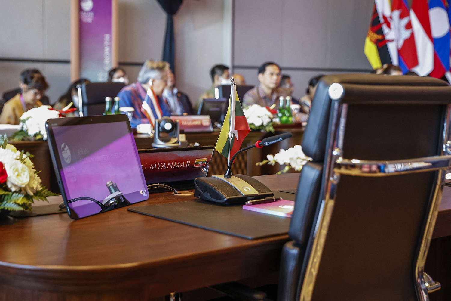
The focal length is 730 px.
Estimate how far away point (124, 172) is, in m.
2.33
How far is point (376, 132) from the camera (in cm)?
190.0
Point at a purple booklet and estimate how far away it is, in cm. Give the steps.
Location: (273, 208)
Endpoints: (242, 207), (294, 208)
Size in pixels = sqrt((294 - 242)**2 + (208 - 207)**2) = 52 px
True size ~ 15.7 cm
Distance = focal length * true size / size in pixels = 730 * 15.7 / 52 = 220.4 cm
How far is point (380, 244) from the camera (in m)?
2.00
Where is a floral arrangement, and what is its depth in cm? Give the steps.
Location: (36, 122)
Endpoints: (10, 139), (71, 102)
Size in pixels = sqrt((71 - 10)**2 + (139 - 102)**2) = 71 px
True size ~ 36.1 cm
Distance = focal length * true size / size in pixels = 730 * 36.1 / 71 = 371.2 cm
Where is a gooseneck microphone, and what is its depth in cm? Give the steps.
Location: (236, 182)
Endpoints: (204, 199), (291, 136)
Size in pixels = sqrt((291 - 204)**2 + (199 - 136)**2) = 107 px
True size ~ 34.2 cm
Distance = focal length * true size / size in pixels = 730 * 34.2 / 107 = 233.3 cm
